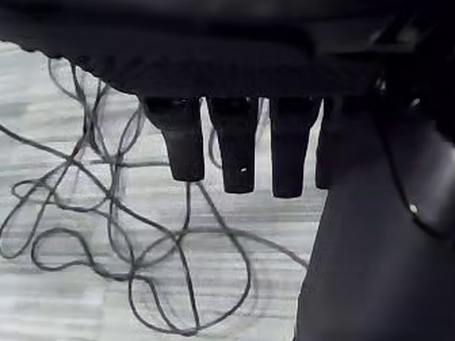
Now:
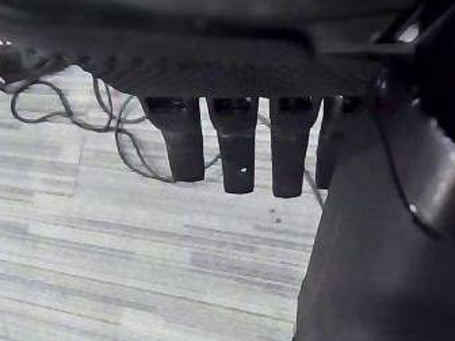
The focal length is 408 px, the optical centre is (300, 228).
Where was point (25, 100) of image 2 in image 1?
[51, 244]
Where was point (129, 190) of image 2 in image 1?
[158, 330]
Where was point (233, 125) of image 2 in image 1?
on the gripper
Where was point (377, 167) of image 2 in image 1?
on the gripper
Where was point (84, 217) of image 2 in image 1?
out of view
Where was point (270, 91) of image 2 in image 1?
on the gripper
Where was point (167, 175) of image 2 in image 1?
[197, 311]
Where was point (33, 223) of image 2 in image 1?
out of view
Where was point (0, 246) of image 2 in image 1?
out of view
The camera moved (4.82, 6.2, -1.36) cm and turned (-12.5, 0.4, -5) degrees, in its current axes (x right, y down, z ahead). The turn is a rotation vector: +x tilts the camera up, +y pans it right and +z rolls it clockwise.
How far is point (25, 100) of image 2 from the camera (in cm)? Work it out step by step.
Same point in image 1: (51, 244)
Lens distortion: small
Without the rotation = (51, 244) rotated by (12.5, -0.4, 5) degrees = (45, 131)
Disparity in y = 131 − 100 = 31 px
Pixels from centre = 131 − 228 = -97 px
Depth = (focal length × move down − pixels from centre × move ahead) / disparity = (408 × 6.2 − (-97) × (-1.36)) / 31 = (2529.6 − 131.92) / 31 = 2397.68 / 31 = 77.3 cm
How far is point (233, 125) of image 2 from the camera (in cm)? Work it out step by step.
Same point in image 1: it moves with the camera, so can't triangulate
Depth by eye ≈ 12.8 cm
